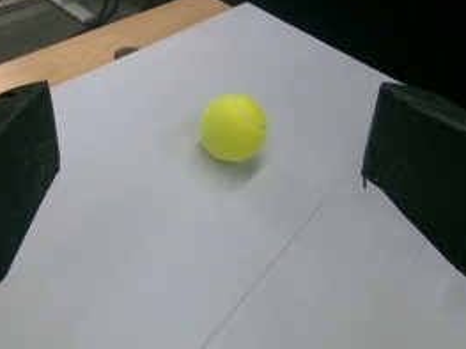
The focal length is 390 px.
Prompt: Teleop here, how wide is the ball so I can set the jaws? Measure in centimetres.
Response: ~6.4 cm

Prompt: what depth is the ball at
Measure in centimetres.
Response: ~35.3 cm

